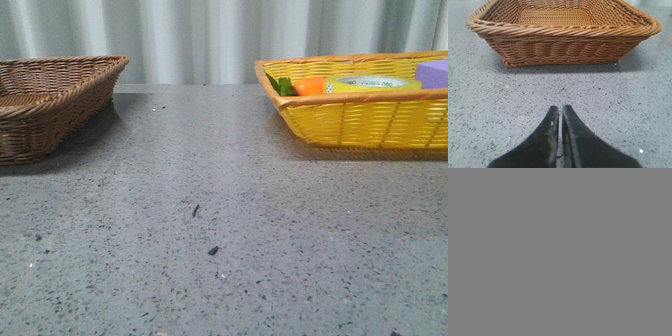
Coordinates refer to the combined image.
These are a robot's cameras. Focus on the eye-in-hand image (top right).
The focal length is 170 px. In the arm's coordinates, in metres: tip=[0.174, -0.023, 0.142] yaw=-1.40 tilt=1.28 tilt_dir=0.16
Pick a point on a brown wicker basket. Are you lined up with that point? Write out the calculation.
Brown wicker basket: at (563, 46)
Where the gripper would land if lowered vertically: (555, 156)
Gap right in the image ≈ 0.006 m
Gap up in the image ≈ 0.121 m
Image right, in the arm's axes = (cos(yaw), sin(yaw)) = (cos(-1.40), sin(-1.40)) = (0.170, -0.985)
Image up, in the arm's axes = (-sin(yaw), cos(yaw)) = (0.985, 0.170)
Move = gap right × image right + gap up × image up = 0.006 × (0.170, -0.985) + 0.121 × (0.985, 0.170) = (0.120, 0.015) m
New position = tip + move = (0.174, -0.023) + (0.120, 0.015) = (0.294, -0.008) m
Length of the move = √(0.120² + 0.015²) = 0.121 m
Lined up (within 0.02 m)? 0.121 ≥ 0.02, so no
